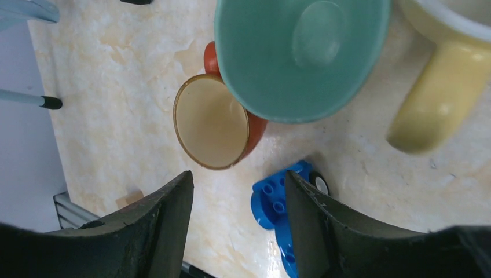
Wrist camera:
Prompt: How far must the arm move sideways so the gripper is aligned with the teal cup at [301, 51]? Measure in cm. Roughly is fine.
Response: For the teal cup at [301, 51]: 4 cm to the right.

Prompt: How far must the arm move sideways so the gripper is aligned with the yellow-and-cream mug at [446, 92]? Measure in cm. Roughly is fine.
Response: For the yellow-and-cream mug at [446, 92]: 6 cm to the right.

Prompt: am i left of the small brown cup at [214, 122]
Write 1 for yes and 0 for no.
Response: 0

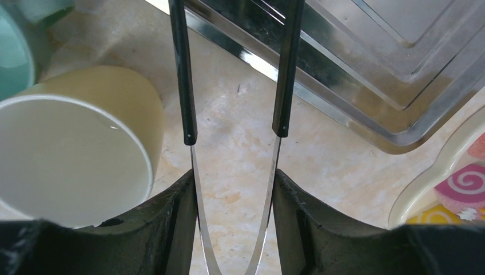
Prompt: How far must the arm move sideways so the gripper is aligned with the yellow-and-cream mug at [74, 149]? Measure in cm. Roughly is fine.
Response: For the yellow-and-cream mug at [74, 149]: 11 cm to the left.

